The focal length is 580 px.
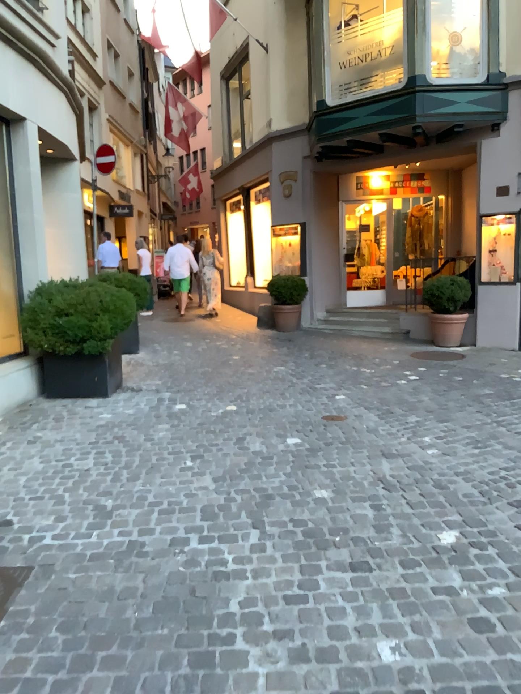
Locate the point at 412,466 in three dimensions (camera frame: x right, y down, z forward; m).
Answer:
(0.96, 0.80, 3.65)

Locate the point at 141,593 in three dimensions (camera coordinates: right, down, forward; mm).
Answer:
(-467, 1004, 2297)

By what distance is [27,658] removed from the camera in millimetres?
1923

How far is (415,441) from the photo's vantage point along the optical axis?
410 centimetres

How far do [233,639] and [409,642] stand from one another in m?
0.60

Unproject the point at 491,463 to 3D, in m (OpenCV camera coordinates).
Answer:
(1.47, 0.79, 3.68)

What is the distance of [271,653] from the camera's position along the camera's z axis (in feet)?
6.36

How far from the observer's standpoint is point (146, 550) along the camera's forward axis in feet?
8.65

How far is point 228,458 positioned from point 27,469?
127 centimetres

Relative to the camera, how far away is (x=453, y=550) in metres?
2.60

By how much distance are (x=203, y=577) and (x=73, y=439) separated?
2122mm

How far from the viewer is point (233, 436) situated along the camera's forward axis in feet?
14.0

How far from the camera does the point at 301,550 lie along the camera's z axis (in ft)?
8.56

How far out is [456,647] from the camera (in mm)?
1956

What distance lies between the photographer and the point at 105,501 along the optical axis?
10.4ft

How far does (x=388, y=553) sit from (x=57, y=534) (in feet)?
5.13
